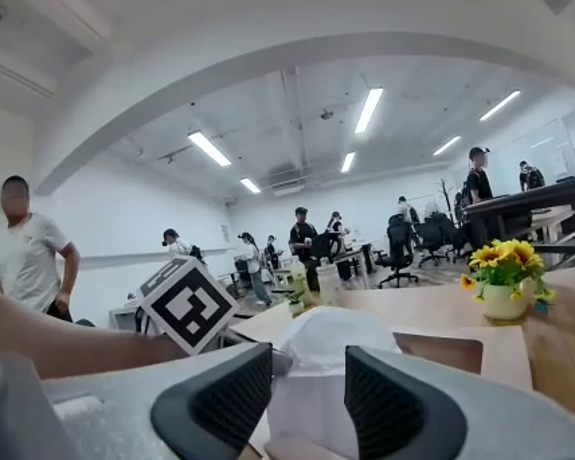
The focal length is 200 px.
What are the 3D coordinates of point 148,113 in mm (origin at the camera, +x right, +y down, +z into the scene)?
(-1018, -852, 1259)

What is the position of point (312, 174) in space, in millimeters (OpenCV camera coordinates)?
(736, -1705, 6088)

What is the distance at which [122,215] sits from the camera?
2.97m

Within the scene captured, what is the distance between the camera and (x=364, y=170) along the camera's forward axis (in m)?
5.95

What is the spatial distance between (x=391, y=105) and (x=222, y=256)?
227.52 inches

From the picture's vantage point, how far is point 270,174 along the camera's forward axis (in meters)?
6.09

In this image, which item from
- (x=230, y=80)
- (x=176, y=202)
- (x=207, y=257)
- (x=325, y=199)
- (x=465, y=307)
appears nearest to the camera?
(x=465, y=307)

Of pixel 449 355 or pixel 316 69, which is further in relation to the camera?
pixel 316 69

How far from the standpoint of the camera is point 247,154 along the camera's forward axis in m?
4.70

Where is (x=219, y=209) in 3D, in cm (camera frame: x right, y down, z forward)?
(-213.8, -66.8, 634.7)

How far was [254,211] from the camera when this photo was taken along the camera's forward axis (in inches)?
244.82

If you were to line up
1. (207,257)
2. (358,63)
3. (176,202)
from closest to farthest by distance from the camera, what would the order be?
(358,63), (176,202), (207,257)

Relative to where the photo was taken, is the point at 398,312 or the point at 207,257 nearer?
the point at 398,312

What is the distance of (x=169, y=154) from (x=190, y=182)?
1521 millimetres

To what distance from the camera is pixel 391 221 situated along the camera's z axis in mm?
2942

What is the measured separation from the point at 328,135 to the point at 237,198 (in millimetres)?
3349

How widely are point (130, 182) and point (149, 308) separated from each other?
426.0 cm

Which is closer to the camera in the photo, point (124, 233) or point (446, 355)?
point (446, 355)

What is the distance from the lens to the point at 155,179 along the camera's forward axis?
3920mm

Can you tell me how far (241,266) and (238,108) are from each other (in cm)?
416.0

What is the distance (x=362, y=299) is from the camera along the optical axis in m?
0.71

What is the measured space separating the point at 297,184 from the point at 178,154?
3.40 metres

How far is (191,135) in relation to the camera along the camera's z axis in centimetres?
269.9
